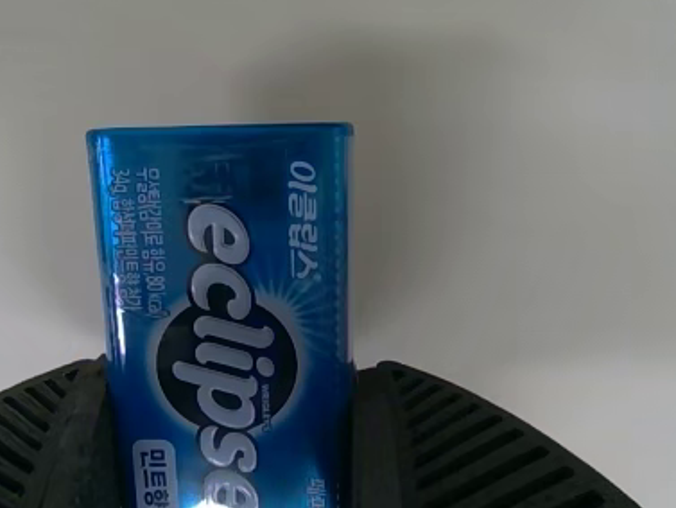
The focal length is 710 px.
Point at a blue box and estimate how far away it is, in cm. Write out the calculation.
Pixel: (221, 219)
Endpoints: (110, 366), (351, 359)
Span in pixels = sqrt((351 - 110)**2 + (366 - 359)**2) = 241 px
Real span ~ 3.5 cm
Distance from the camera = focal length * real span / span in pixels = 710 * 3.5 / 241 = 10.3 cm
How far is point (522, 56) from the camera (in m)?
0.135
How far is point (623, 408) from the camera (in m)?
0.154
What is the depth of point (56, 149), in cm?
13.7
